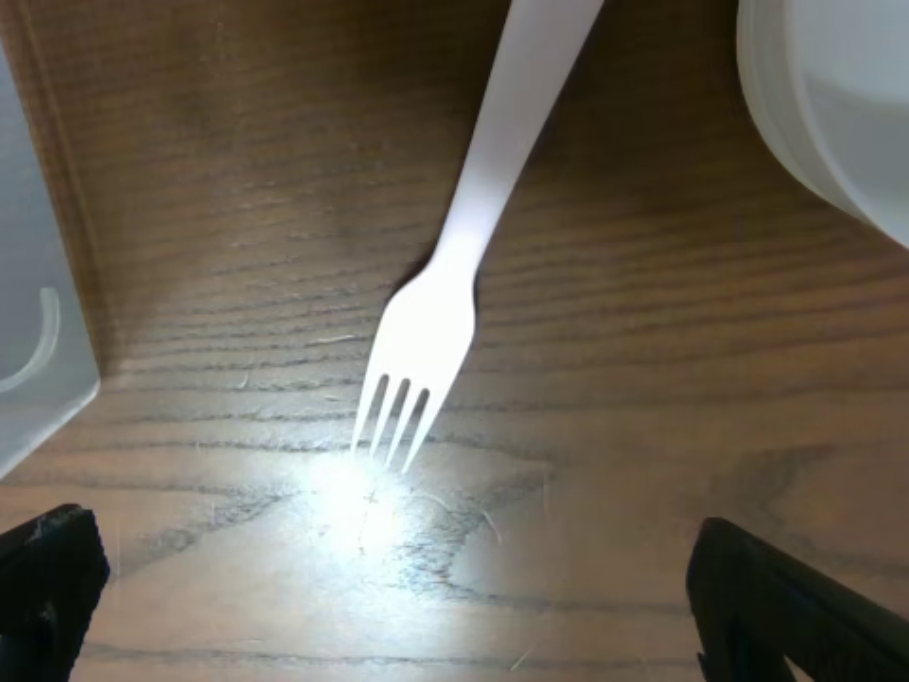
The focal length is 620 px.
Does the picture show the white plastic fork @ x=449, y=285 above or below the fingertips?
Above
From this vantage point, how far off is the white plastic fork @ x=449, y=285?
166 millimetres
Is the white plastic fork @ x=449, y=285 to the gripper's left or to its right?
Right
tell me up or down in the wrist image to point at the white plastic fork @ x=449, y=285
Up
